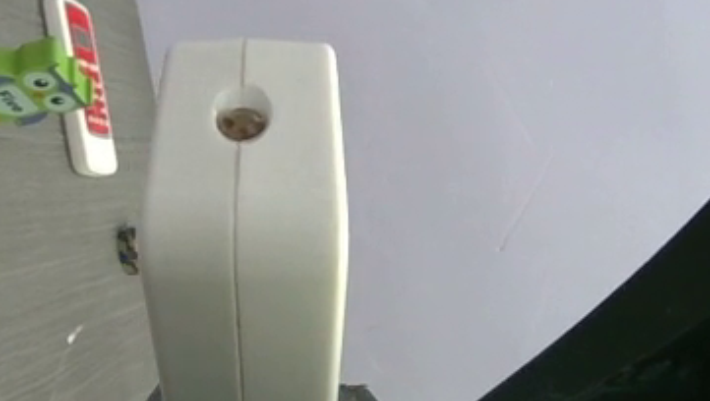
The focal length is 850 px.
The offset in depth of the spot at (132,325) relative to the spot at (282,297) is 23in.
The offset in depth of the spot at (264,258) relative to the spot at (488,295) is -31in.
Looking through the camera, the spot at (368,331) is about 34in away.
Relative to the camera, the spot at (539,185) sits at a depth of 33in.
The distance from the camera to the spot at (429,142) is 34in.
